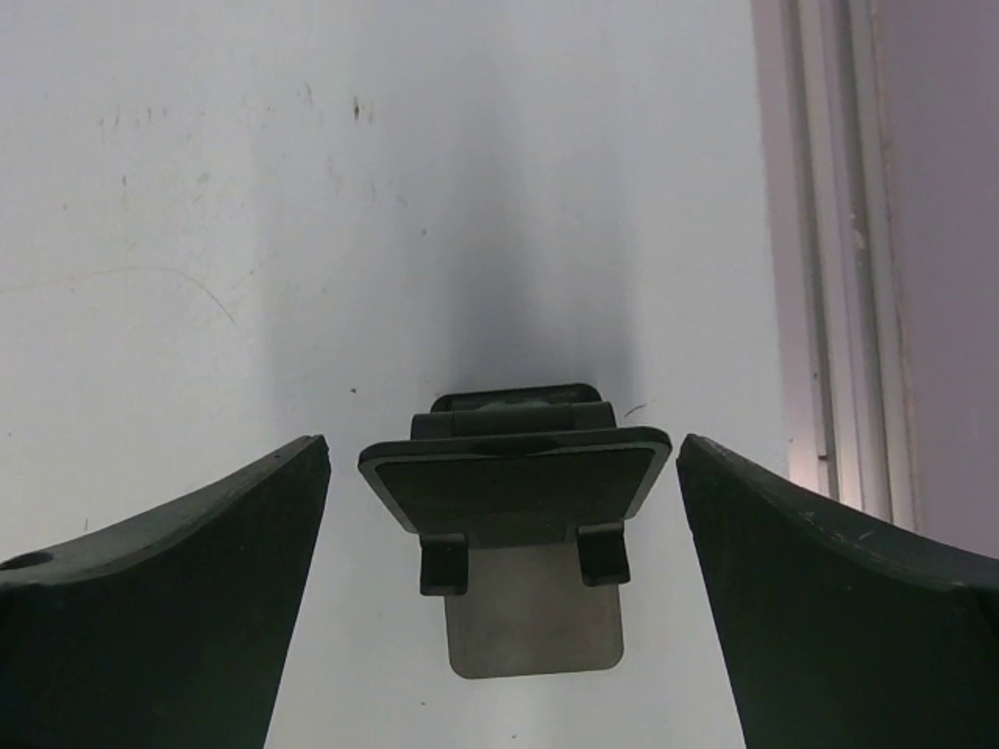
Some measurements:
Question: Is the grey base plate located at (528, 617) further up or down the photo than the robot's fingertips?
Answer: down

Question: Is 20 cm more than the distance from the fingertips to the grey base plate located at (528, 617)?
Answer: yes

